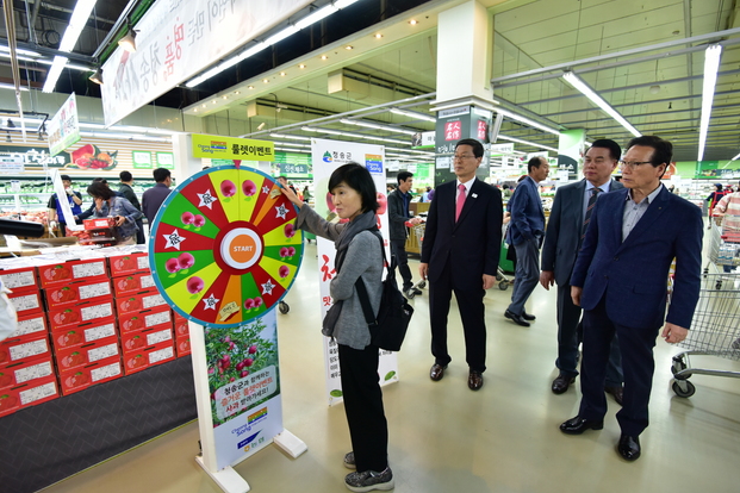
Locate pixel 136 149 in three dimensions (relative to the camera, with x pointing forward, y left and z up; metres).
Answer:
(12.45, 8.58, 3.57)

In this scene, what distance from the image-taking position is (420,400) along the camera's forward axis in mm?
2531

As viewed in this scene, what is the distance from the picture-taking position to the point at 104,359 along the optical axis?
6.53ft

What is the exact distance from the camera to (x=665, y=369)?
293 centimetres

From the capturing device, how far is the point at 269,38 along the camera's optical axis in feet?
16.9

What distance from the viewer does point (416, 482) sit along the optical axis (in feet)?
5.95

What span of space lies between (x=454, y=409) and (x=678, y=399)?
1704 millimetres

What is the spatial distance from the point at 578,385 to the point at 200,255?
9.57 feet

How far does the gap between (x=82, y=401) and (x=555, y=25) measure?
8.23 m

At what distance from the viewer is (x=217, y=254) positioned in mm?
1594

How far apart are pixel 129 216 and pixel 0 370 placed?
293cm

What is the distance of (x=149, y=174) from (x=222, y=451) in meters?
14.1

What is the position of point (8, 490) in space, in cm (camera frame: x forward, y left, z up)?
(171, 182, -123)

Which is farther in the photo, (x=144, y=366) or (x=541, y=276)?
(x=541, y=276)

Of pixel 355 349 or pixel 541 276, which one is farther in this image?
pixel 541 276

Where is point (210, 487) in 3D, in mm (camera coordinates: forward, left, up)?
(1805, 849, -1283)

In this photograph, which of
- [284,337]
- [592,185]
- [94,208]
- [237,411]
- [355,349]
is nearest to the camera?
[355,349]

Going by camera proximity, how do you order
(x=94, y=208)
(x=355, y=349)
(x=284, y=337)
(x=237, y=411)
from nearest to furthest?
(x=355, y=349), (x=237, y=411), (x=284, y=337), (x=94, y=208)

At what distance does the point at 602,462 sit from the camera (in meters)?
1.93

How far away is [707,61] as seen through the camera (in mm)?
4860

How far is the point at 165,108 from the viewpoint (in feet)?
39.2

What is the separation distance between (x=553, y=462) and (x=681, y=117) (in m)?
17.7

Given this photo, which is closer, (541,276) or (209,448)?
(209,448)
